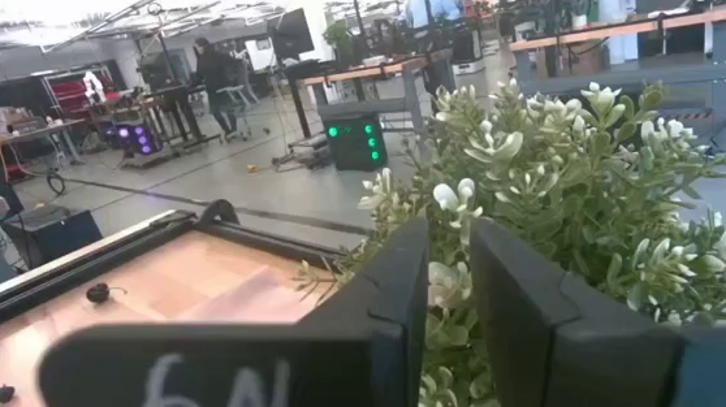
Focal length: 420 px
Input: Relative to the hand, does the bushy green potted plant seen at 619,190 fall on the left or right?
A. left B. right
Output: B.
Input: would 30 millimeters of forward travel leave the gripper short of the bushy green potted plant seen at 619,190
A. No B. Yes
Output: B.
